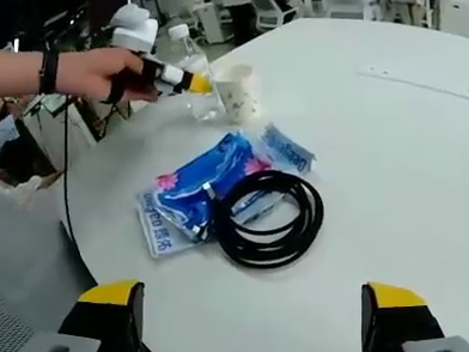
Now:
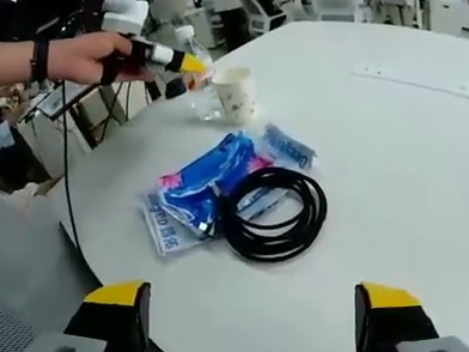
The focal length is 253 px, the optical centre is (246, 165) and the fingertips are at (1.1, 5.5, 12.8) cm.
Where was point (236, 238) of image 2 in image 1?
[228, 243]
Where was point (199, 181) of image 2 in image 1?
[195, 182]
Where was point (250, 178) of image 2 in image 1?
[247, 181]
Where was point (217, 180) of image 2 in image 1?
[212, 182]
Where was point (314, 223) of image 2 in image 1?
[309, 229]
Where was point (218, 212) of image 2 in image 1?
[211, 215]
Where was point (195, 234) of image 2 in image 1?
[188, 236]
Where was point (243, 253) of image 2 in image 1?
[235, 258]
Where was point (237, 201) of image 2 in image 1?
[232, 204]
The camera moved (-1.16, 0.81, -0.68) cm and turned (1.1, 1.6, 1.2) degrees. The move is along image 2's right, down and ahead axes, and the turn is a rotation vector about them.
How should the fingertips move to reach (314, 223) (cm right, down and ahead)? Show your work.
In image 1: (309, 229)
Lens distortion: small
Without the rotation = (309, 229) rotated by (-1.1, -1.6, -1.2) degrees = (303, 232)
Shift in x = 303 − 314 = -11 px
Pixels from centre = 303 − 246 = 57 px
Depth = (focal length × move right − pixels from centre × move ahead) / shift = (253 × (-1.16) − 57 × (-0.68)) / (-11) = (-293.48 − (-38.76)) / (-11) = -254.72 / (-11) = 23.2 cm
Right of the camera ≈ 6.4 cm
Down from the camera ≈ 5.5 cm
Offset = (right, down, depth) − fingertips = (6.4, 5.5, 23.2) − (1.1, 5.5, 12.8) = (5.3, 0.0, 10.4) cm
Between the fingers? no
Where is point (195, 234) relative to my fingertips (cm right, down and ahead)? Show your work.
In image 1: (188, 236)
Lens distortion: too large to triangulate
Estimated depth ≈ 25.8 cm
Right of the camera ≈ -5.4 cm
Down from the camera ≈ 7.3 cm
Offset = (right, down, depth) − fingertips = (-5.4, 7.3, 25.8) − (1.1, 5.5, 12.8) = (-6.5, 1.8, 13.0) cm
Between the fingers? no
